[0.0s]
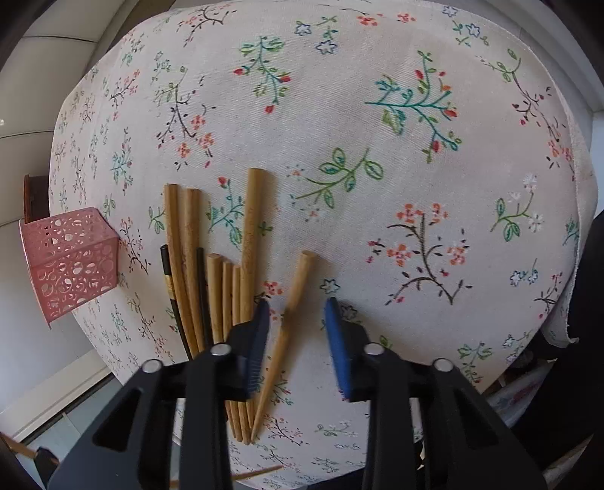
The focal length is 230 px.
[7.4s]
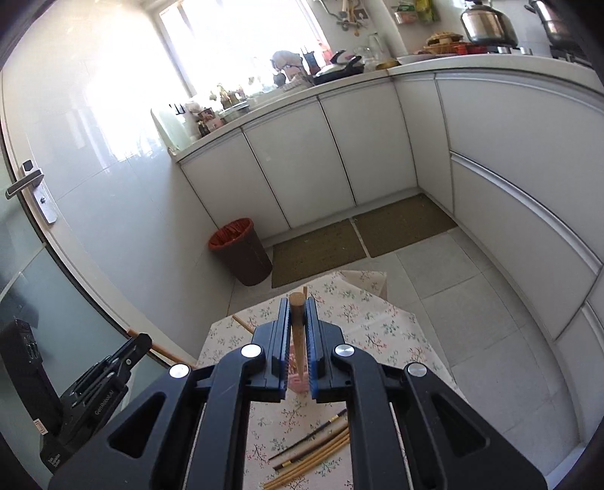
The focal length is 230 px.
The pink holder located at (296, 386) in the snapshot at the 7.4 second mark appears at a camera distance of 42.0 centimetres.
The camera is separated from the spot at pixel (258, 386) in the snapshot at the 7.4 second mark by 6.7 centimetres.
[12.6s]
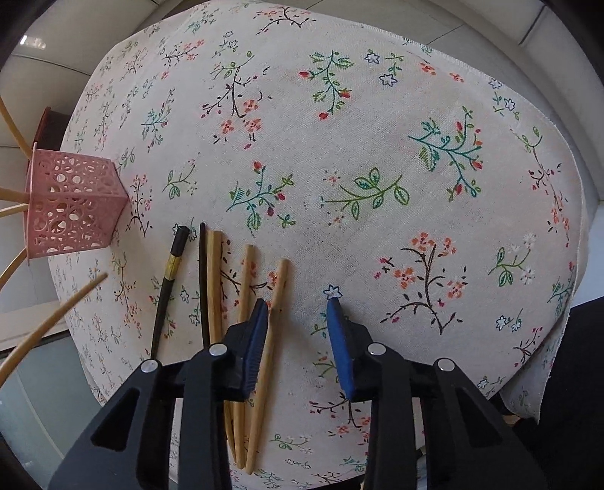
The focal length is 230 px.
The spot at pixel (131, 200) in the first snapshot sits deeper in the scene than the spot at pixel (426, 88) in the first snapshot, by 7.7 centimetres.
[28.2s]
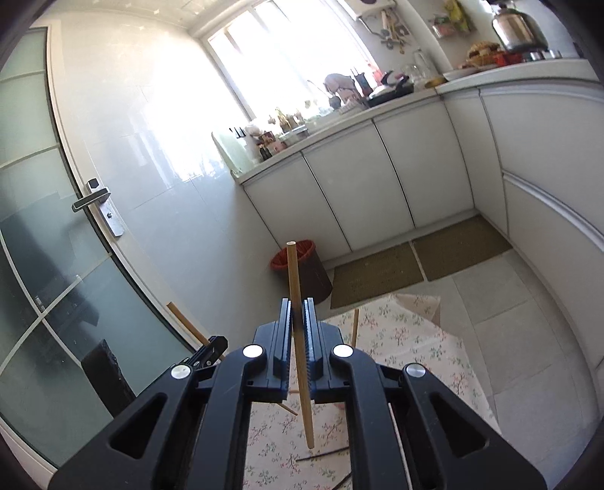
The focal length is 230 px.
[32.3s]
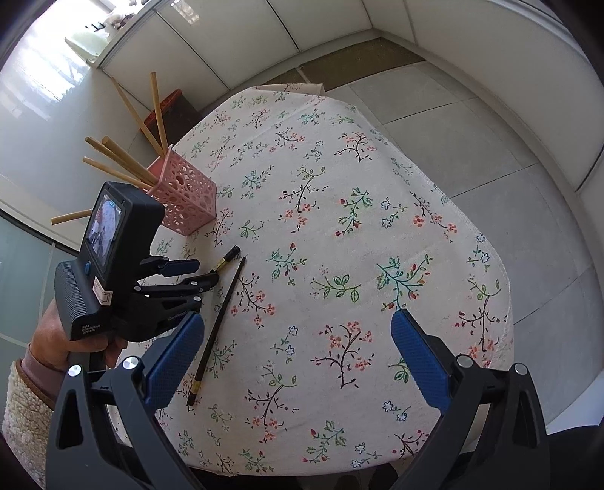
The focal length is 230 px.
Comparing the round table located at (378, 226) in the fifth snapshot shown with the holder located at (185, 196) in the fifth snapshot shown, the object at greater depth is the holder.
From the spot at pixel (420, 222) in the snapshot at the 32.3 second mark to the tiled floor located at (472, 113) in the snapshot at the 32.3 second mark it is 60.1 centimetres.
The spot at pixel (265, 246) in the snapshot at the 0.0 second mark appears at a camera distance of 12.3 centimetres.
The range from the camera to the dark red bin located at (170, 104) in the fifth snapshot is 70.3 centimetres.
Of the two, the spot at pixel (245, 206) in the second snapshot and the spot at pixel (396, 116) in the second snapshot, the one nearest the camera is the spot at pixel (396, 116) in the second snapshot.
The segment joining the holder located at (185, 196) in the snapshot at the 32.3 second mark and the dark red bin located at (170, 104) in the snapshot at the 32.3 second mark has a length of 78.7 centimetres.
